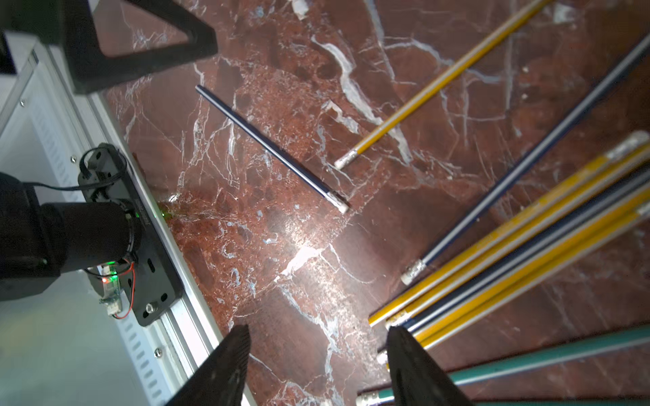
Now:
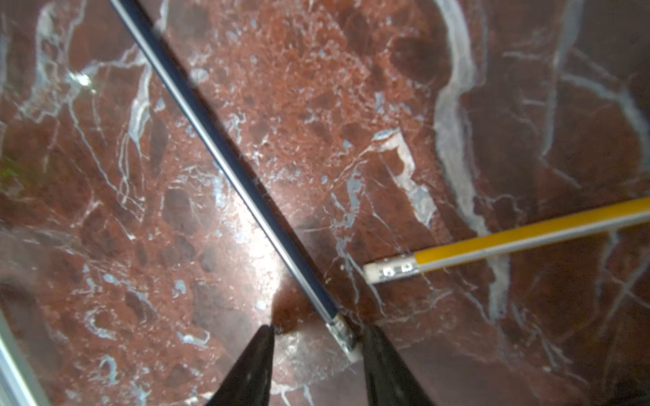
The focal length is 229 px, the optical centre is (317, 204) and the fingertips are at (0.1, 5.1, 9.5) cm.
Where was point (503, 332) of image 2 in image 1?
[416, 167]
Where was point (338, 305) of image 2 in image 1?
[330, 189]
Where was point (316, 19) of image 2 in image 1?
[286, 77]
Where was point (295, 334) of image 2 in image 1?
[316, 215]
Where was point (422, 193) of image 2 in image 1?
[349, 120]
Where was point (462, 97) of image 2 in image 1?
[349, 75]
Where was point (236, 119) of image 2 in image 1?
[267, 127]
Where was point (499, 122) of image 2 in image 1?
[369, 76]
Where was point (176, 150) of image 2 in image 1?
[247, 151]
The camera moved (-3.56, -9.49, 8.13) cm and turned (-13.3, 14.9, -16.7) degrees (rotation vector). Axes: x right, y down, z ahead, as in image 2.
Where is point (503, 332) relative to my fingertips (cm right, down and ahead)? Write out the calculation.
Same point in image 1: (416, 167)
Lens distortion: small
Without the rotation = (416, 167) rotated by (13.3, -14.9, 16.7) degrees = (368, 137)
Disparity in y = 137 - 332 = -195 px
Pixels from centre = 137 - 204 = -67 px
Depth = (focal length * move down - pixels from centre * move ahead) / disparity = (229 * (-9.49) - (-67) * 8.13) / (-195) = (-2173.21 - (-544.71)) / (-195) = -1628.5 / (-195) = 8.4 cm
Right of the camera: about 6.9 cm
Down from the camera: about 4.3 cm
Offset = (right, down, depth) - fingertips = (6.9, 4.3, 8.4) - (0.1, 5.1, 9.5) = (6.8, -0.8, -1.1) cm
Between the fingers? no
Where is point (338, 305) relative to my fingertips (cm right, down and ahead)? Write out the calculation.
Same point in image 1: (330, 189)
Lens distortion: small
Without the rotation = (330, 189) rotated by (13.3, -14.9, 16.7) degrees = (282, 129)
Disparity in y = 129 - 305 = -176 px
Pixels from centre = 129 - 204 = -75 px
Depth = (focal length * move down - pixels from centre * move ahead) / disparity = (229 * (-9.49) - (-75) * 8.13) / (-176) = (-2173.21 - (-609.75)) / (-176) = -1563.46 / (-176) = 8.9 cm
Right of the camera: about 0.8 cm
Down from the camera: about 3.6 cm
Offset = (right, down, depth) - fingertips = (0.8, 3.6, 8.9) - (0.1, 5.1, 9.5) = (0.7, -1.5, -0.6) cm
Between the fingers? maybe
